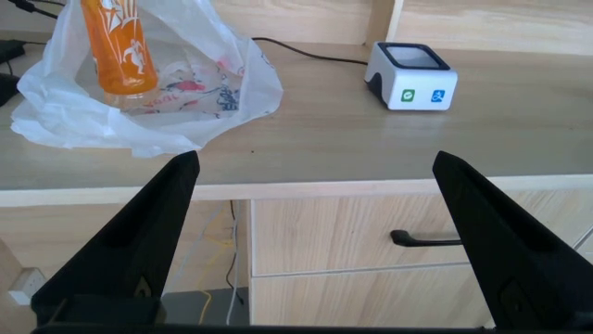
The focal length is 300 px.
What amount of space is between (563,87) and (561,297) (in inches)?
27.11

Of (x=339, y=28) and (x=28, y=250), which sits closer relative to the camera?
(x=339, y=28)

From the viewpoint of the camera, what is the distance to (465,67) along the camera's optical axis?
0.626 metres

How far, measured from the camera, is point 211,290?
44.22 inches

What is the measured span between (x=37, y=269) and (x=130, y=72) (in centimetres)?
102.9

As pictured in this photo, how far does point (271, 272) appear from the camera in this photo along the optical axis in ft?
1.220

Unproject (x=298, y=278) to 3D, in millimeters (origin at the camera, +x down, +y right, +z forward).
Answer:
(131, 3, 386)

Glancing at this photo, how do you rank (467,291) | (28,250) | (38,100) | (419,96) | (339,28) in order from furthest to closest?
1. (28,250)
2. (339,28)
3. (467,291)
4. (419,96)
5. (38,100)

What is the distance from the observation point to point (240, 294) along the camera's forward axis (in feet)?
3.700

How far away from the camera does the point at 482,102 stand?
0.480 metres

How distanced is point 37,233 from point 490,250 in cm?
117.7

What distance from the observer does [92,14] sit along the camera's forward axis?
32.7 cm

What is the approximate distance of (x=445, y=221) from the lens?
13.84 inches

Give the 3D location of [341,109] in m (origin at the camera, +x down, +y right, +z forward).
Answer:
(-0.091, 0.062, 0.422)

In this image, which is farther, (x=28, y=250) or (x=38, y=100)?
(x=28, y=250)

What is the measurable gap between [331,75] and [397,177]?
28.9cm

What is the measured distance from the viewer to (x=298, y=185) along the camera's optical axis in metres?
0.287

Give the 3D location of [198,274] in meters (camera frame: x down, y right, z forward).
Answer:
(0.343, -0.339, 1.058)

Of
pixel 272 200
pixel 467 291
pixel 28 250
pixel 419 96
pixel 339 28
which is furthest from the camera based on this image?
pixel 28 250

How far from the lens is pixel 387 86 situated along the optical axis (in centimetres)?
41.9

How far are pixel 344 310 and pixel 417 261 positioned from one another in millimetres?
133

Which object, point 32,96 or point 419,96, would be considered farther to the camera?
point 419,96

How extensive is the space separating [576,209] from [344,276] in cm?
29.0
